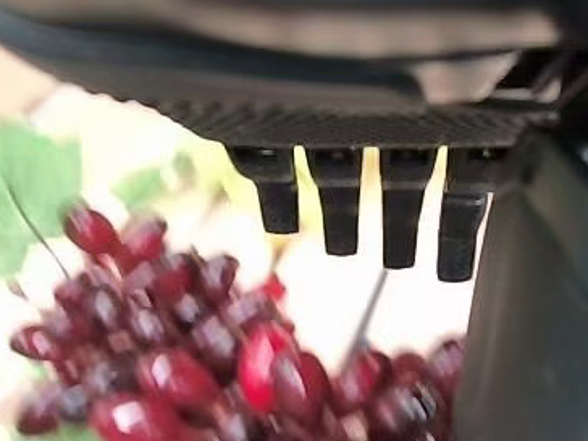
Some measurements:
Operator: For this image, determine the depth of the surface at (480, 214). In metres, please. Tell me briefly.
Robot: The surface at (480, 214) sits about 0.127 m away.
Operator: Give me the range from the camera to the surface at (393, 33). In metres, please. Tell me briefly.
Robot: 0.055 m from the camera.
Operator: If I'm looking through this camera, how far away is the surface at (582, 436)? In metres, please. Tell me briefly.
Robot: That's 0.056 m.
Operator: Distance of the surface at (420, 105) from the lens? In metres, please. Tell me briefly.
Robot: I'd estimate 0.065 m.
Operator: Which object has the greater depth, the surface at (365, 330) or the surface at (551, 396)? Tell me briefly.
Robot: The surface at (365, 330), by depth.
